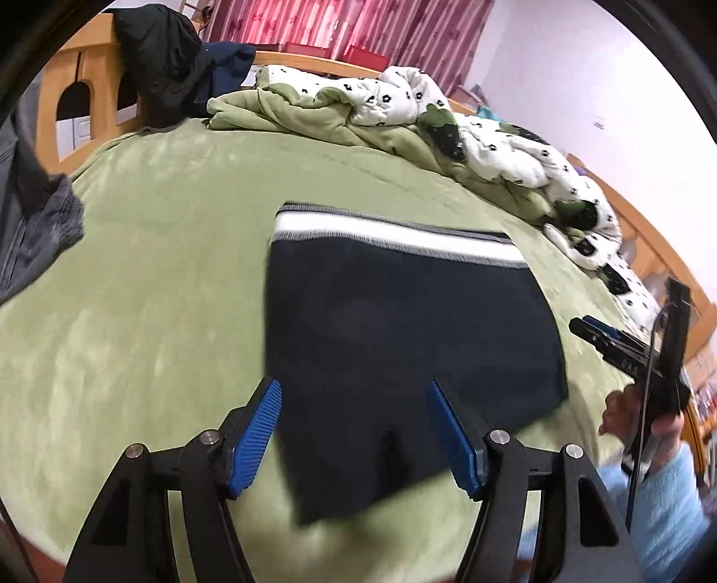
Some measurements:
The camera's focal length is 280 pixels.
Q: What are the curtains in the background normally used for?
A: covering a window
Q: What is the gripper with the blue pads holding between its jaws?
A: nothing
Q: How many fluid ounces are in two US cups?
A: 16 fluid ounces
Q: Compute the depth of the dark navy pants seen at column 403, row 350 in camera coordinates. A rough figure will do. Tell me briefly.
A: Approximately 8in.
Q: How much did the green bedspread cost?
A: The photo can't show what the bedspread cost, so I can't tell.
